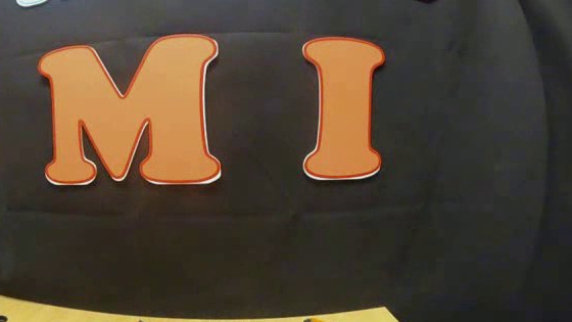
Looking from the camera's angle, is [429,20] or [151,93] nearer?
[151,93]

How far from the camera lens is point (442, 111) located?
2.093ft

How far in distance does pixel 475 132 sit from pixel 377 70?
270mm

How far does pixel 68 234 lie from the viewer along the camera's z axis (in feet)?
1.796

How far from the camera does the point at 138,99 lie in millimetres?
519

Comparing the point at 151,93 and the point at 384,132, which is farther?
the point at 384,132

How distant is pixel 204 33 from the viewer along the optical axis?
1.734ft

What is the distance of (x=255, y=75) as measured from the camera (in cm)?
55.7

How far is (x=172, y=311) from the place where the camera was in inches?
24.34

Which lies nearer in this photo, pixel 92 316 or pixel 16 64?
pixel 16 64

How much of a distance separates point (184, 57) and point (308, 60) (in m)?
0.221

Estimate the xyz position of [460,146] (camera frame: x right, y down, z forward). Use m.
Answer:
(0.388, -0.041, 0.649)

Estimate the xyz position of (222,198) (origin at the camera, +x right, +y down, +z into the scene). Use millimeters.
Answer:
(-116, 78, 585)

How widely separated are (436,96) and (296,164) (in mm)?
346

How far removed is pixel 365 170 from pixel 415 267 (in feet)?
0.998

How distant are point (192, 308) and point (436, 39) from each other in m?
0.848

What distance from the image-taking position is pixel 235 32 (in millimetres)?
538

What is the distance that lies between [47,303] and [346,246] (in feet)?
2.396

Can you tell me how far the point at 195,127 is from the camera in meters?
0.548

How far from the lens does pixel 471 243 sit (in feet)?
2.053

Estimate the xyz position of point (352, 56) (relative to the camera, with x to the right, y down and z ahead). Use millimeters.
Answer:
(133, -221, 583)
